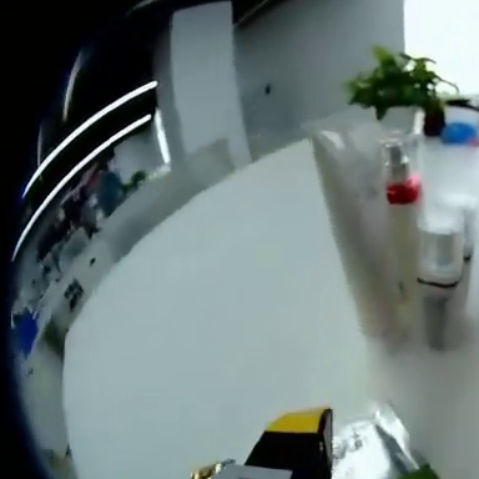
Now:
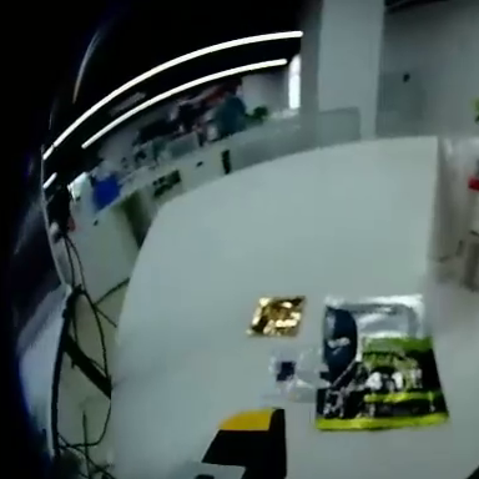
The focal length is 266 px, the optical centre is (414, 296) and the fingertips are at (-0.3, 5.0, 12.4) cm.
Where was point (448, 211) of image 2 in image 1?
[370, 254]
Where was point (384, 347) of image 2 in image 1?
out of view
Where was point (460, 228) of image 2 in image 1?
[396, 268]
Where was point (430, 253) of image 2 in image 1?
[367, 330]
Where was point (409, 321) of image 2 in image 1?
[387, 449]
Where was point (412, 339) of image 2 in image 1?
[405, 478]
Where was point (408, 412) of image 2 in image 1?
out of view
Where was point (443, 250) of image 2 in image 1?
[384, 319]
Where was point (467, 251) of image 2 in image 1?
[420, 302]
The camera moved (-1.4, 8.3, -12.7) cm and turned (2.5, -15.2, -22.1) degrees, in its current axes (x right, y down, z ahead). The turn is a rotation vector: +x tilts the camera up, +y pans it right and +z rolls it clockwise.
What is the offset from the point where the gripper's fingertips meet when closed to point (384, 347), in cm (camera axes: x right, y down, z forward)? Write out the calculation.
Match in image 1: out of view, so can't triangulate
Depth by eye ≈ 26.5 cm
Right of the camera = (x − centre x) × depth / focal length = (384 − 414) × 26.5 / 266 = -3.0 cm
Down from the camera = (y − centre y) × depth / focal length = (347 − 296) × 26.5 / 266 = 5.1 cm
Offset = (right, down, depth) − fingertips = (-3.0, 5.1, 26.5) − (-0.3, 5.0, 12.4) = (-2.7, 0.1, 14.1) cm
Would closing now pinch that exact spot? no
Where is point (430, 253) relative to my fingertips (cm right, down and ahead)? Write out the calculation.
Match in image 1: (367, 330)
Lens distortion: small
With the camera's turn undone = (367, 330) rotated by (-2.5, 15.2, 22.1) degrees = (425, 334)
Disparity in y = 334 − 253 = 81 px
Pixels from centre = 334 − 296 = 38 px
Depth = (focal length × move down − pixels from centre × move ahead) / disparity = (266 × 8.3 − 38 × (-12.7)) / 81 = (2207.8 − (-482.6)) / 81 = 2690.4 / 81 = 33.2 cm
Right of the camera = (x − centre x) × depth / focal length = (430 − 414) × 33.2 / 266 = 2.0 cm
Down from the camera = (y − centre y) × depth / focal length = (253 − 296) × 33.2 / 266 = -5.4 cm
Offset = (right, down, depth) − fingertips = (2.0, -5.4, 33.2) − (-0.3, 5.0, 12.4) = (2.3, -10.4, 20.8) cm
Would closing now pinch that exact spot? no
